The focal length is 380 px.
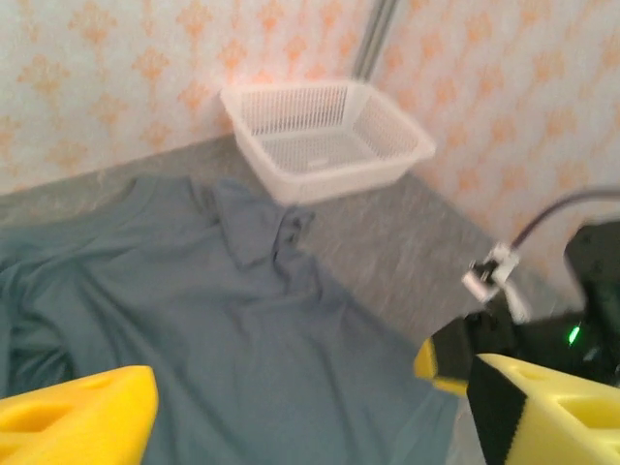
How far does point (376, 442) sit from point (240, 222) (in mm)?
361

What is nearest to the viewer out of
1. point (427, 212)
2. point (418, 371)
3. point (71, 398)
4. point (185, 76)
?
point (71, 398)

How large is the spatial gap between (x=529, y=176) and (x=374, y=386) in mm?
495

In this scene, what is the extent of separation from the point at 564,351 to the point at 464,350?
71mm

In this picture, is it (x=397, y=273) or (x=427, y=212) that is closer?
(x=397, y=273)

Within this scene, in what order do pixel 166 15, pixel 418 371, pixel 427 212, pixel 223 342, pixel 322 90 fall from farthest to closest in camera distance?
pixel 322 90 > pixel 427 212 > pixel 166 15 > pixel 223 342 > pixel 418 371

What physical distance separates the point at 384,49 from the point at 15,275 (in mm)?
790

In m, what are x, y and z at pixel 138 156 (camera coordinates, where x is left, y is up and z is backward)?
(0.293, 0.135, -0.664)

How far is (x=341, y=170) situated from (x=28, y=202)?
0.464 m

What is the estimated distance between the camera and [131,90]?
0.577 meters

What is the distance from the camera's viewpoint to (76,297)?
0.467m

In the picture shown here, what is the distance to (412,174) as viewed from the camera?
0.807 m

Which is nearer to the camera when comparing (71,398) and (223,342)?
(71,398)

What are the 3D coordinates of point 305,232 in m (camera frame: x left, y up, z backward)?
(-0.001, 0.002, -0.629)

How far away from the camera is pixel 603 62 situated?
565 mm

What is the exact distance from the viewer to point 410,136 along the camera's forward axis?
74.3 cm

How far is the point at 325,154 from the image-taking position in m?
0.776

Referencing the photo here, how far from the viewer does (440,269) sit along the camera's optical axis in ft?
2.108

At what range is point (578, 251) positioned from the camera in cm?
25.9

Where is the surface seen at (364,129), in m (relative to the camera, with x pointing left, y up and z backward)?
(-0.129, 0.227, -0.829)

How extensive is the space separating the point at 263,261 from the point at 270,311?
84 mm

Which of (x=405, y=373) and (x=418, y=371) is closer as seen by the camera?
(x=418, y=371)

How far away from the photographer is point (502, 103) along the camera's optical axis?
0.691m
